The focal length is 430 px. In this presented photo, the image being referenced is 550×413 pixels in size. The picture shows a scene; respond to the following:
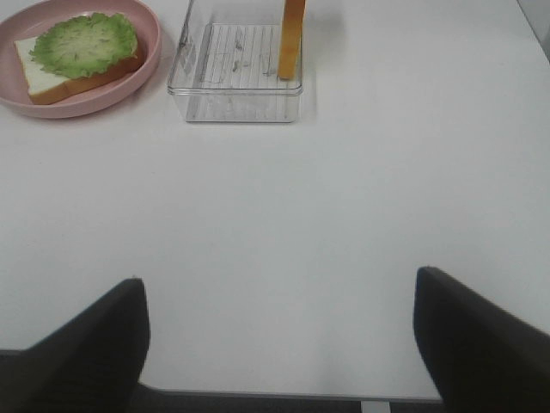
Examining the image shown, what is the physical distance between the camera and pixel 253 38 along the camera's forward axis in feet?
1.741

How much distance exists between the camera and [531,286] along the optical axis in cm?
33.9

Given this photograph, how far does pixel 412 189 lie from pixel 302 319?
158mm

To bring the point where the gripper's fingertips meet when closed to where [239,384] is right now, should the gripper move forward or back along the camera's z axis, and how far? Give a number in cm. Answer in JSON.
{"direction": "forward", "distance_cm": 18.4}

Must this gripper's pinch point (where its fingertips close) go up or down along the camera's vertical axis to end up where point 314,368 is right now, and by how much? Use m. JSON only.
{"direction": "down", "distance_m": 0.095}

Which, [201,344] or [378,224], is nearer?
[201,344]

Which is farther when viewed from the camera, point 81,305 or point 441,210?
point 441,210

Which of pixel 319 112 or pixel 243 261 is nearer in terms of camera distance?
pixel 243 261

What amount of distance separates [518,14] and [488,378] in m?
0.582

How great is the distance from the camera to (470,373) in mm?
92

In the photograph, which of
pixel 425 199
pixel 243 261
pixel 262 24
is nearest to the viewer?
pixel 243 261

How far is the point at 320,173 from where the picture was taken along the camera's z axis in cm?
40.7

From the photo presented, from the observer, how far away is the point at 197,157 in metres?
0.422

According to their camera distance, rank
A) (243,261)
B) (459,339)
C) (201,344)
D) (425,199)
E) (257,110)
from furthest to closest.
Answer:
(257,110)
(425,199)
(243,261)
(201,344)
(459,339)

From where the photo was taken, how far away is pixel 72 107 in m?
0.435

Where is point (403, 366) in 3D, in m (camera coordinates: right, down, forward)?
(0.091, 0.125, 0.308)

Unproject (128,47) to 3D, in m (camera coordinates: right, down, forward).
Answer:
(-0.161, -0.158, 0.475)

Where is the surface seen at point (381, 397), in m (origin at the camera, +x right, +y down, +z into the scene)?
(0.073, 0.142, 0.298)

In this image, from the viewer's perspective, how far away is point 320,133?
43.6cm

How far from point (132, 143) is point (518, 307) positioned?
371 millimetres

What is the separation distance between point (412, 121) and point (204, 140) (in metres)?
0.214

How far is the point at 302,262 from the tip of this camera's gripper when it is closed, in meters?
0.238

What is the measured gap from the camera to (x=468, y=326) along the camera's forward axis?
0.301 feet

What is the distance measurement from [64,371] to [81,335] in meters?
0.011

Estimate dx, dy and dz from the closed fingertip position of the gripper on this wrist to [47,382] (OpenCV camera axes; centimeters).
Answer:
(-3.7, 0.0, -4.9)

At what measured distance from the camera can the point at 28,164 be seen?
423 millimetres

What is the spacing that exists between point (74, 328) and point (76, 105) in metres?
0.398
